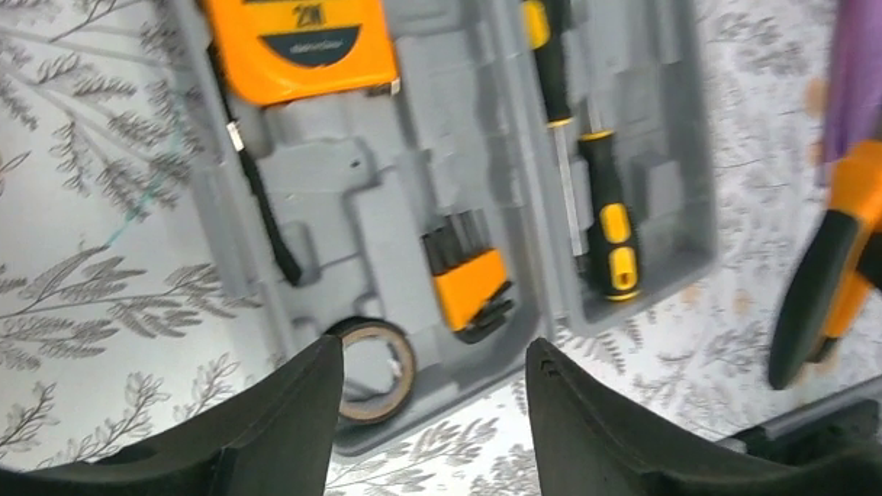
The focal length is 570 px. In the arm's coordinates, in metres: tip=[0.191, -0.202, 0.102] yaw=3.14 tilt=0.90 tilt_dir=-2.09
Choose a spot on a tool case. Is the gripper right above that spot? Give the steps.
Tool case: pixel (363, 170)
Where the gripper would land: (322, 306)
Offset right in the picture ≈ 0.015 m
Offset up in the picture ≈ 0.051 m
Picture right, in the arm's axes = (cos(yaw), sin(yaw)) = (cos(3.14), sin(3.14)) = (-1.000, 0.002)
Picture up, in the arm's axes = (-sin(yaw), cos(yaw)) = (-0.002, -1.000)
Move = offset right * picture right + offset up * picture up = 0.015 * (-1.000, 0.002) + 0.051 * (-0.002, -1.000) = (-0.015, -0.051) m
Goal = tip + move = (0.191, -0.202) + (-0.015, -0.051) = (0.176, -0.253) m
Length of the move = sqrt((-0.015)^2 + (-0.051)^2) = 0.053 m
Lined up (within 0.02 m)? 0.053 >= 0.02, so no
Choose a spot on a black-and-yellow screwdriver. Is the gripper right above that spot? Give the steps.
Black-and-yellow screwdriver: pixel (611, 266)
Where the gripper would land: (322, 306)
Offset right in the picture ≈ 0.142 m
Offset up in the picture ≈ 0.009 m
Picture right, in the arm's axes = (cos(yaw), sin(yaw)) = (cos(3.14), sin(3.14)) = (-1.000, 0.002)
Picture up, in the arm's axes = (-sin(yaw), cos(yaw)) = (-0.002, -1.000)
Move = offset right * picture right + offset up * picture up = 0.142 * (-1.000, 0.002) + 0.009 * (-0.002, -1.000) = (-0.142, -0.009) m
Goal = tip + move = (0.191, -0.202) + (-0.142, -0.009) = (0.049, -0.211) m
Length of the move = sqrt((-0.142)^2 + (-0.009)^2) = 0.142 m
Lined up (within 0.02 m)? 0.142 >= 0.02, so no
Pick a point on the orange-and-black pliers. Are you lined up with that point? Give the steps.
Orange-and-black pliers: pixel (856, 254)
Where the gripper would land: (322, 306)
Offset right in the picture ≈ 0.180 m
Offset up in the picture ≈ 0.020 m
Picture right, in the arm's axes = (cos(yaw), sin(yaw)) = (cos(3.14), sin(3.14)) = (-1.000, 0.002)
Picture up, in the arm's axes = (-sin(yaw), cos(yaw)) = (-0.002, -1.000)
Move = offset right * picture right + offset up * picture up = 0.180 * (-1.000, 0.002) + 0.020 * (-0.002, -1.000) = (-0.180, -0.020) m
Goal = tip + move = (0.191, -0.202) + (-0.180, -0.020) = (0.011, -0.222) m
Length of the move = sqrt((-0.180)^2 + (-0.020)^2) = 0.181 m
Lined up (within 0.02 m)? 0.181 >= 0.02, so no
